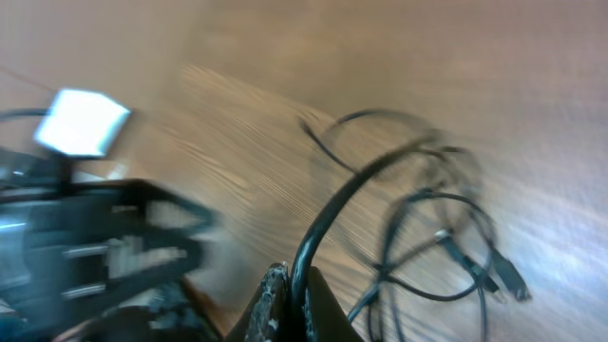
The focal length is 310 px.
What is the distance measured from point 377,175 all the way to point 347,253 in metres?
0.110

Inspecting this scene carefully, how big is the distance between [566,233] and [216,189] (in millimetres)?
516

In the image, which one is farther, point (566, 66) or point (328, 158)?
point (328, 158)

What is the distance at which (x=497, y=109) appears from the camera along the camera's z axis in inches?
13.97

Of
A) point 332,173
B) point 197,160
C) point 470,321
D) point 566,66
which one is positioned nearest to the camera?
point 470,321

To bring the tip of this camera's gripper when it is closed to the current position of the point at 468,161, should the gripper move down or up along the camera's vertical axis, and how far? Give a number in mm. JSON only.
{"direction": "up", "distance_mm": 44}

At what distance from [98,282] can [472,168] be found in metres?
0.361

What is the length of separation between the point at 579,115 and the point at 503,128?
0.213 ft

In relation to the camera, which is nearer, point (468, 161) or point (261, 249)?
point (468, 161)

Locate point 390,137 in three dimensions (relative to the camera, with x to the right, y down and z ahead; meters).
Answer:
(0.123, -0.044, 0.421)

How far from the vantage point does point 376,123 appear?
1.450 feet

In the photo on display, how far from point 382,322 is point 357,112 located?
0.286 metres

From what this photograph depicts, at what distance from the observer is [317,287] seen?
0.077 metres

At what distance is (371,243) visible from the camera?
15.09 inches

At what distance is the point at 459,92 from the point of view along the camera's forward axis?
0.388 m

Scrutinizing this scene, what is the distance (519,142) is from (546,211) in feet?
0.258

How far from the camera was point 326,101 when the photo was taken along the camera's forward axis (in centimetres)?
51.4

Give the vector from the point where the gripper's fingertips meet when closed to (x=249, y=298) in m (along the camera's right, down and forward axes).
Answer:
(-0.078, 0.159, 0.365)

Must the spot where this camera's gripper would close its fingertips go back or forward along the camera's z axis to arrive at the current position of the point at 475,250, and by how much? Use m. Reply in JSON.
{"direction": "forward", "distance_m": 0.224}

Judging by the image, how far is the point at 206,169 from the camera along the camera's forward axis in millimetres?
636

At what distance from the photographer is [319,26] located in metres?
0.594

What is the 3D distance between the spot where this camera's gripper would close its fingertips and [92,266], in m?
0.140

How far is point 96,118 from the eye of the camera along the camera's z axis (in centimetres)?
20.3

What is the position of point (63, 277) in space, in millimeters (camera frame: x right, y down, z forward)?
(-133, 60, 170)

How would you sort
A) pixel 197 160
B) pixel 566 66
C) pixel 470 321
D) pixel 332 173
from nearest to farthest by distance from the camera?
pixel 470 321 → pixel 566 66 → pixel 332 173 → pixel 197 160

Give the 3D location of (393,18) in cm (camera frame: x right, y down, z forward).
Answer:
(14.9, -24.4, 49.4)

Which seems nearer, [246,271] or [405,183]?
[405,183]
